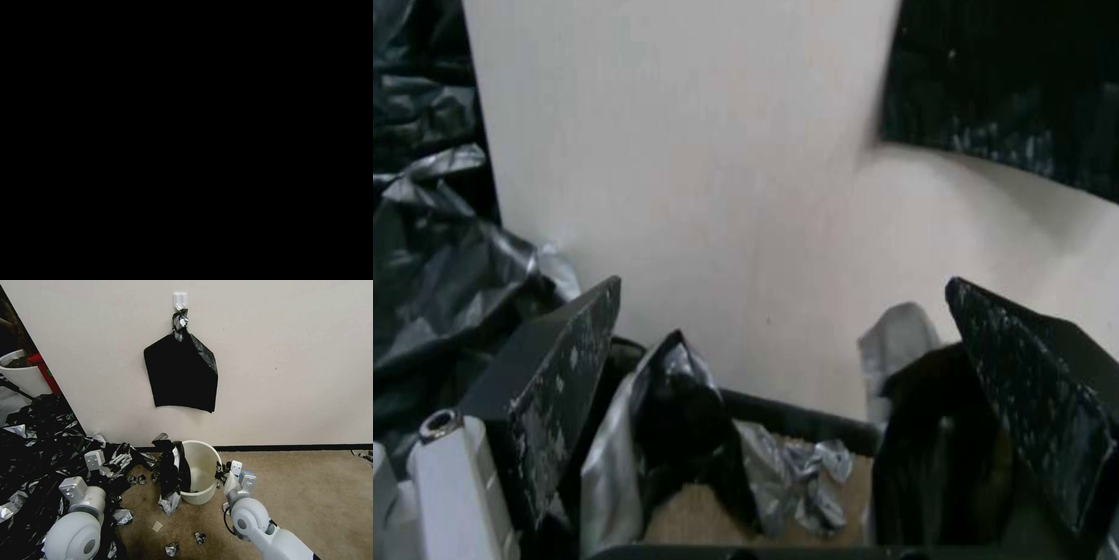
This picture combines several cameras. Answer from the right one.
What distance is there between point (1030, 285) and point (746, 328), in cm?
Looks like 35.6 cm.
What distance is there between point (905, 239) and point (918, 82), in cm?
Looks like 13.9 cm.
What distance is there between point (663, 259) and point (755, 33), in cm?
Looks like 24.2 cm.
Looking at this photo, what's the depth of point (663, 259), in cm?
Its depth is about 52.1 cm.
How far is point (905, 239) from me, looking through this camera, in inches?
18.4 in, roughly.
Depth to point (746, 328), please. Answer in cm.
Depth: 55.7 cm.
